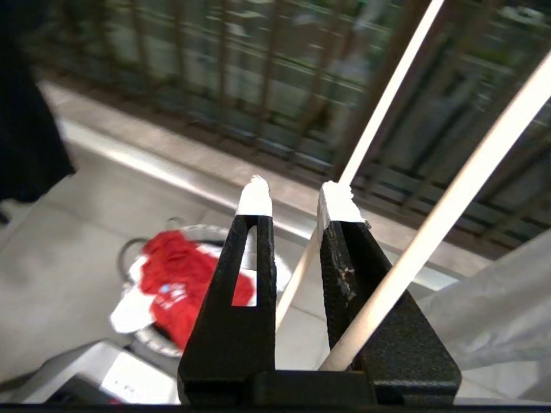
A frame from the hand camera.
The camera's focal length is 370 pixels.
Pixel 549,182 has a depth from the camera of 93.4 cm.
The image puts the laundry basket @ 153,339 at a depth of 94.4 cm.
Relative to the camera, the red T-shirt @ 181,281 sits at a depth of 93.6 cm.
The estimated depth of pixel 117,231 from the camera is 137.3 cm.
Of the pair pixel 412,20 and pixel 461,268, the one farther out is pixel 461,268.
Comparing pixel 282,27 with pixel 200,74, the object at greater depth is pixel 200,74.
Looking through the camera, pixel 155,252 is about 99.0 cm away.
